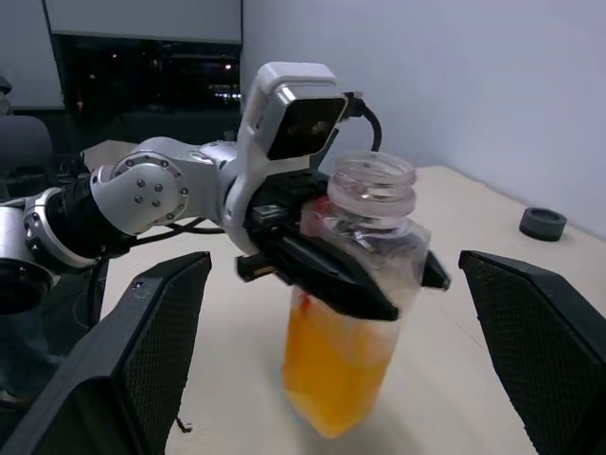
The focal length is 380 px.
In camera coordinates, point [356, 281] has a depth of 15.2 cm.
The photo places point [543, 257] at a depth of 56.8 cm.
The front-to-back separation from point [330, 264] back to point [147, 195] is 9.0 cm.
